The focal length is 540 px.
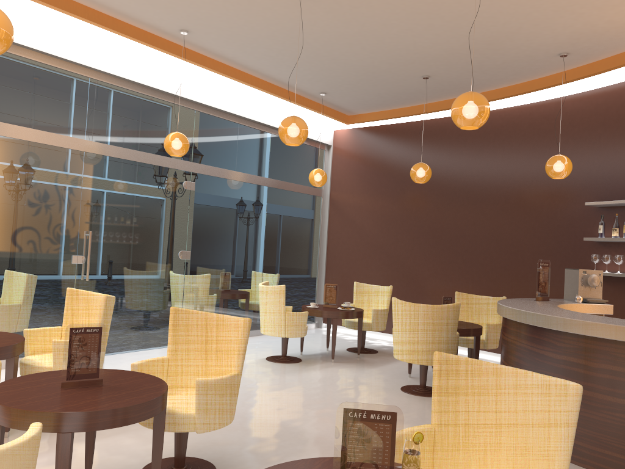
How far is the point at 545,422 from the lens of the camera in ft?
7.56

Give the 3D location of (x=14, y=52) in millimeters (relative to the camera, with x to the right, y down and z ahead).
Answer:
(-3217, -1959, 5840)

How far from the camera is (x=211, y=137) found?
26.5ft

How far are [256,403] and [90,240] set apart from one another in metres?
3.00

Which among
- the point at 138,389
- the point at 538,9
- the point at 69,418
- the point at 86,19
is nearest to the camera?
the point at 69,418

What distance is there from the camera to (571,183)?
7310 mm

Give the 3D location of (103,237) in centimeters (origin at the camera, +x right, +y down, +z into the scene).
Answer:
(-260, 3, 674)

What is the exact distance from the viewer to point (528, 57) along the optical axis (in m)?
6.66

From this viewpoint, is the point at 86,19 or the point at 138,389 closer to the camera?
the point at 138,389

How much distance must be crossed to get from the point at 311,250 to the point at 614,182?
5148 mm

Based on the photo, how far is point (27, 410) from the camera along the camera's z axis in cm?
245

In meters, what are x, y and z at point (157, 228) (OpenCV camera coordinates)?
(-2.12, -0.08, 7.37)

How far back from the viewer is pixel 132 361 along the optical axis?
6563 mm

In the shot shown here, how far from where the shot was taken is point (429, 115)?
9.18 metres

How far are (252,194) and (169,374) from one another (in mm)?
5320

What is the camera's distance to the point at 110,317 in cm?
448

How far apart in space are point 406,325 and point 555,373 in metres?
1.91

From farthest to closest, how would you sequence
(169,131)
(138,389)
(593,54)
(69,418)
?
1. (169,131)
2. (593,54)
3. (138,389)
4. (69,418)

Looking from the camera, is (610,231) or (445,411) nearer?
(445,411)

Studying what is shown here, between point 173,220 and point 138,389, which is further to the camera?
point 173,220

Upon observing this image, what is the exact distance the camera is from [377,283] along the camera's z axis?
9.63 meters

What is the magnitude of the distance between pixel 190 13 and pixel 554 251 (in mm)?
5586

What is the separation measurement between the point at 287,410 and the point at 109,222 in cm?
344
